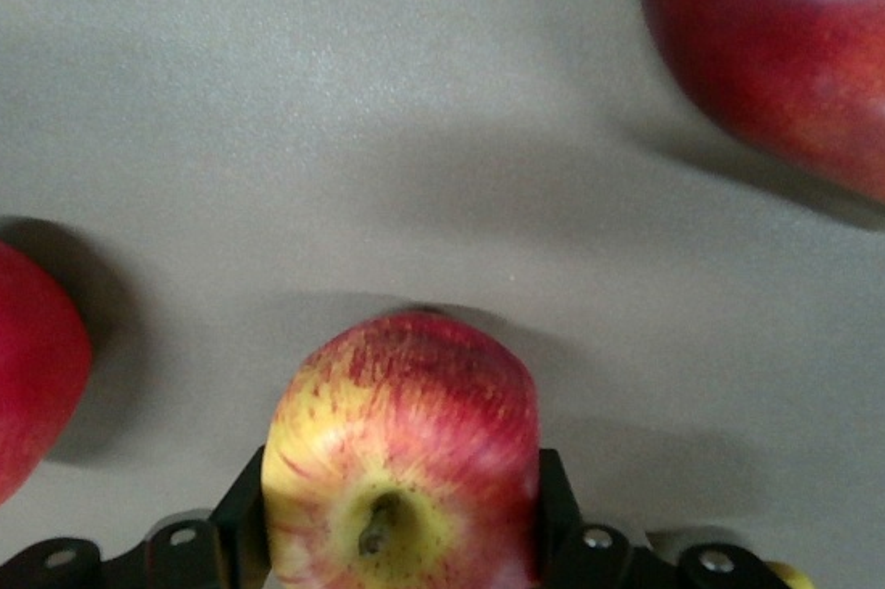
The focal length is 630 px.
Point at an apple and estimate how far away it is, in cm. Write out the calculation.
Location: (399, 465)
Edge pixels: (263, 476), (536, 476)
Size in the image = 536 - 263 = 273 px
Actual size ≈ 6.0 cm
Depth = focal length × actual size / size in the image = 630 × 6.0 / 273 = 13.8 cm
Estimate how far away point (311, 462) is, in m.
0.13
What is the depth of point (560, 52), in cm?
16.4
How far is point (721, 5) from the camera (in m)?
0.12
